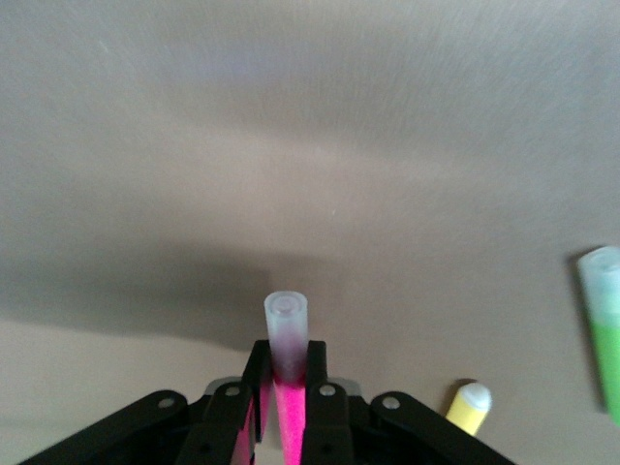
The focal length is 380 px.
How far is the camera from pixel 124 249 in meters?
0.143

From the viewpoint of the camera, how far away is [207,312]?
162mm

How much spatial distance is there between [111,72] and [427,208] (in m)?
0.113

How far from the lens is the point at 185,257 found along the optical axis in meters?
0.146

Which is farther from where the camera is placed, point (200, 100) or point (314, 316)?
point (314, 316)

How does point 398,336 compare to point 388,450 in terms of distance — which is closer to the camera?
point 388,450

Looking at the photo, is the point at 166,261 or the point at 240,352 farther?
the point at 240,352

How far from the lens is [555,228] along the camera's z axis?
14.6cm

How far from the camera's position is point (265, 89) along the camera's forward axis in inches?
4.53

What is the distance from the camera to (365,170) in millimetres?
130

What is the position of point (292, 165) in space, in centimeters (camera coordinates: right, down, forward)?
(-0.7, -2.4, 12.8)

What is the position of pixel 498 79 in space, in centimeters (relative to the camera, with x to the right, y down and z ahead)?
(5.8, -4.9, 11.6)

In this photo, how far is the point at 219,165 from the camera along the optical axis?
5.00 inches

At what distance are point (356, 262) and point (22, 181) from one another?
12.2cm

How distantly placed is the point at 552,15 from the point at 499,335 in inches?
5.20

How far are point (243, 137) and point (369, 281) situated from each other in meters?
0.077

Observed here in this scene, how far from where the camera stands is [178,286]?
6.05 inches

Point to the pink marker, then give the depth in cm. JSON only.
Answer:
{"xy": [287, 387], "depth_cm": 14.9}
